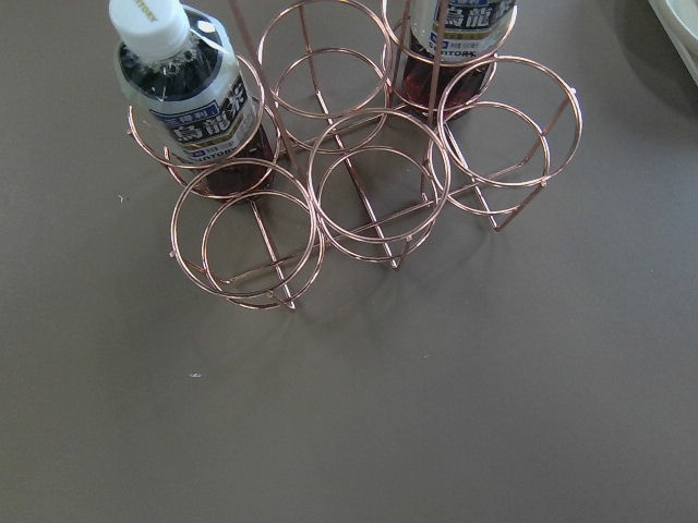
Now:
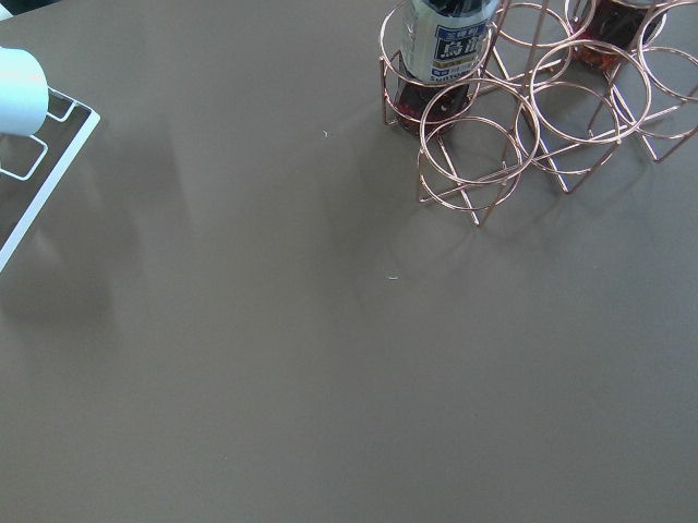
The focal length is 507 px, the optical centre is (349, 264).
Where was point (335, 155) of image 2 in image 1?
[132, 225]
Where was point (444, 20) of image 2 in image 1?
[153, 104]
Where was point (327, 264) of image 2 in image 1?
[119, 361]
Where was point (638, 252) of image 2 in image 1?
[475, 337]
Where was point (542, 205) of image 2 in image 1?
[369, 283]
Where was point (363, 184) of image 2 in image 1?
[164, 261]
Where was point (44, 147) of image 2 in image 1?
out of view
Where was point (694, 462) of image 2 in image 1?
out of view
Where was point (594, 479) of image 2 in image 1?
out of view
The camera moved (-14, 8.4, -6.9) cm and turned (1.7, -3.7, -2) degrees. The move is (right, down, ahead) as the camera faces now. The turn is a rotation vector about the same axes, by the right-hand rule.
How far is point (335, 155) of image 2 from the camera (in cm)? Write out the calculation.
Match in image 1: (132, 225)
Lens distortion: small
Corrected for the turn = (132, 225) rotated by (-1.7, 3.7, 2) degrees = (171, 234)
Disparity in x = 171 - 335 = -164 px
Pixels from centre = 171 - 349 = -178 px
Depth = (focal length · move right - pixels from centre · move ahead) / disparity = (507 · (-14) - (-178) · (-6.9)) / (-164) = (-7098 - 1228.2) / (-164) = -8326.2 / (-164) = 50.8 cm
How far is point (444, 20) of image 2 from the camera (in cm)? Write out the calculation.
Match in image 1: (153, 104)
Lens distortion: small
Corrected for the turn = (153, 104) rotated by (-1.7, 3.7, 2) degrees = (197, 118)
Disparity in x = 197 - 444 = -247 px
Pixels from centre = 197 - 349 = -152 px
Depth = (focal length · move right - pixels from centre · move ahead) / disparity = (507 · (-14) - (-152) · (-6.9)) / (-247) = (-7098 - 1048.8) / (-247) = -8146.8 / (-247) = 33.0 cm
